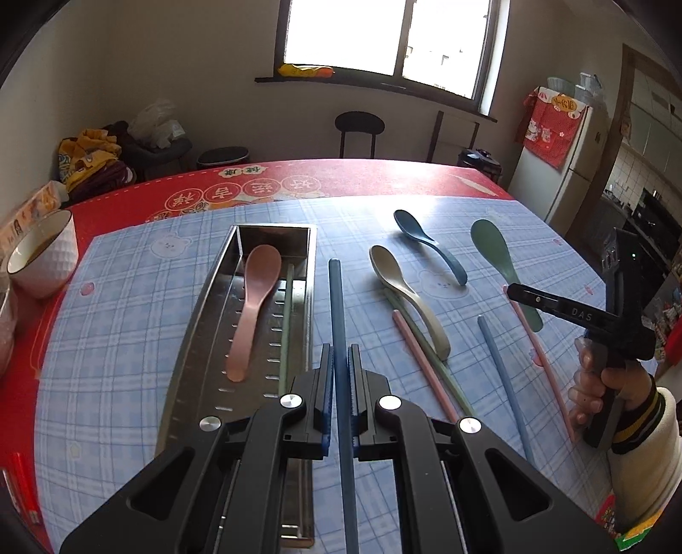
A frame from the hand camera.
What's the length of the vector from the surface at (542, 146) to the surface at (473, 258)? No need to be exact.
Answer: 1.7 m
Looking at this photo, what's the depth of the surface at (440, 157)? No need to be exact.
Answer: 1.5 m
Estimate depth: the surface at (484, 148). No need to be exact.
Answer: 1.5 m
Checking: how far is the surface at (542, 146) from my camera right now? No need to be exact.
Answer: 1.2 m
What's the camera's distance to the surface at (187, 130)? No need to be exact.
Answer: 0.9 m
